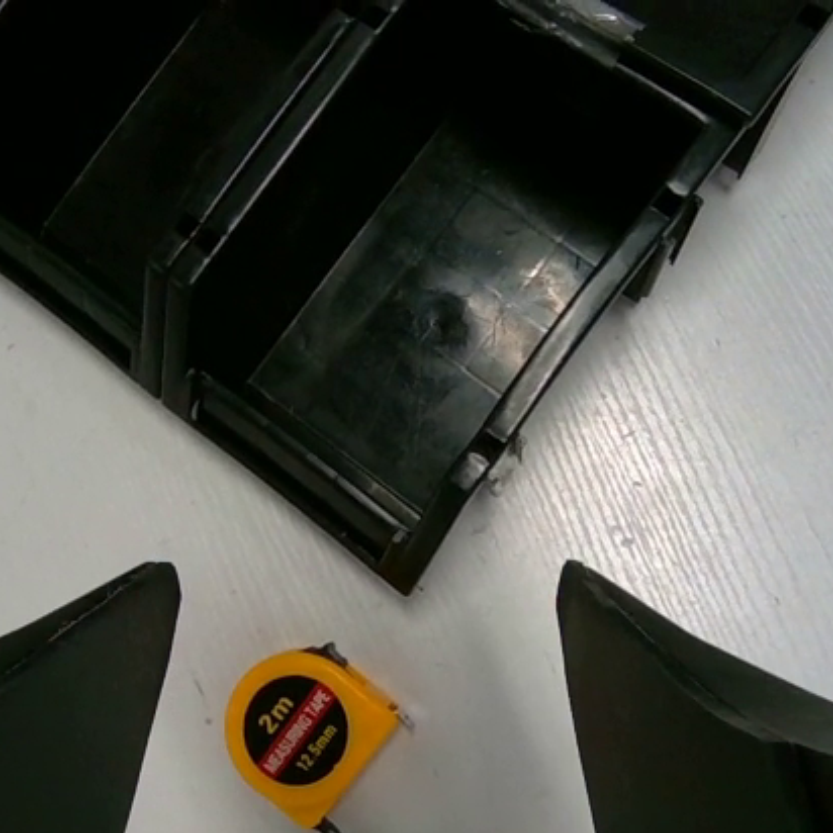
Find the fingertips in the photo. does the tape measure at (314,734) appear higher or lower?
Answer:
lower
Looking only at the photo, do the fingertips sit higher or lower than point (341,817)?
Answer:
higher
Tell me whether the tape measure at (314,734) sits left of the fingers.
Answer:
yes
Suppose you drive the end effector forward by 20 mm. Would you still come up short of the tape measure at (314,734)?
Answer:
yes
